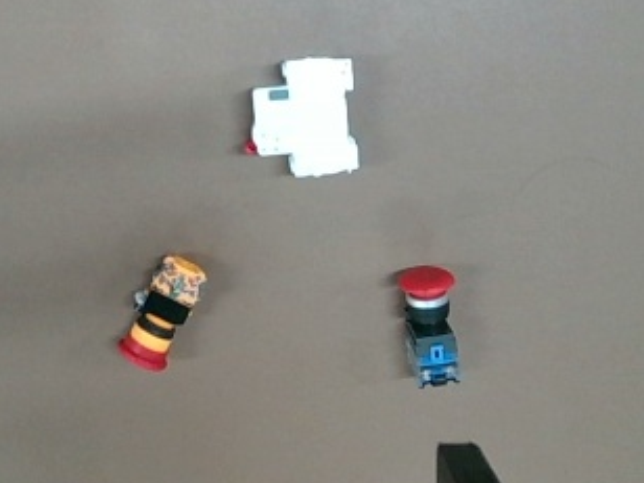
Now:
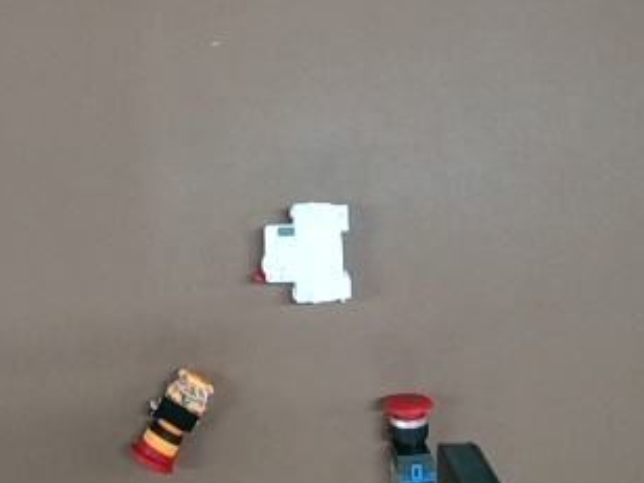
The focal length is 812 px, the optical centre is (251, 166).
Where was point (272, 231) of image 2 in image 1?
[263, 94]
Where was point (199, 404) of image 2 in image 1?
[191, 295]
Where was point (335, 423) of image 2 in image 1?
[344, 302]
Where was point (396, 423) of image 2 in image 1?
[413, 303]
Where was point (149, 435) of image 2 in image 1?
[137, 332]
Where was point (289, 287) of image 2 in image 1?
[286, 159]
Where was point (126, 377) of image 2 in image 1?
[106, 265]
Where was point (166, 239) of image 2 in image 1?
[137, 109]
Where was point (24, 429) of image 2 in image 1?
out of view
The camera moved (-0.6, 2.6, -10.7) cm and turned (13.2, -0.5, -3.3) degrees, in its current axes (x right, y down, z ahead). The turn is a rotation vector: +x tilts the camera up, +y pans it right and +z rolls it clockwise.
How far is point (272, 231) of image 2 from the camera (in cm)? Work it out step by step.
Same point in image 1: (263, 94)
Lens distortion: small
Corrected for the turn = (263, 94) rotated by (-13.2, 0.5, 3.3) degrees = (269, 283)
Parallax in y = 283 - 231 = 52 px
Pixels from centre = 283 - 166 = 117 px
Depth = (focal length × move down - pixels from centre × move ahead) / parallax = (812 × 2.6 - 117 × (-10.7)) / 52 = (2111.2 - (-1251.9)) / 52 = 3363.1 / 52 = 64.7 cm
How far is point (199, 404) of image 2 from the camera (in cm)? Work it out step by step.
Same point in image 1: (191, 295)
Lens distortion: small
Corrected for the turn = (191, 295) rotated by (-13.2, 0.5, 3.3) degrees = (181, 494)
Parallax in y = 494 - 404 = 90 px
Pixels from centre = 494 - 166 = 328 px
Depth = (focal length × move down - pixels from centre × move ahead) / parallax = (812 × 2.6 - 328 × (-10.7)) / 90 = (2111.2 - (-3509.6)) / 90 = 5620.8 / 90 = 62.5 cm
